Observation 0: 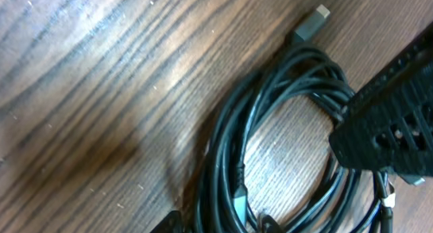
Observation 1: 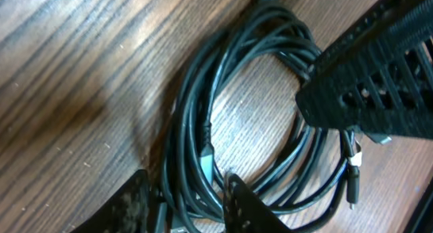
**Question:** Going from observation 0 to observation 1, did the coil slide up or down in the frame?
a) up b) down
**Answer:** a)

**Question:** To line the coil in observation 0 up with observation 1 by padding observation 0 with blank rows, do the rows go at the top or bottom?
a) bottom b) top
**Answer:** a)

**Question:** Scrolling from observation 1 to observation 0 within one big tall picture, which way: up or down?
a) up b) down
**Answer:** a)

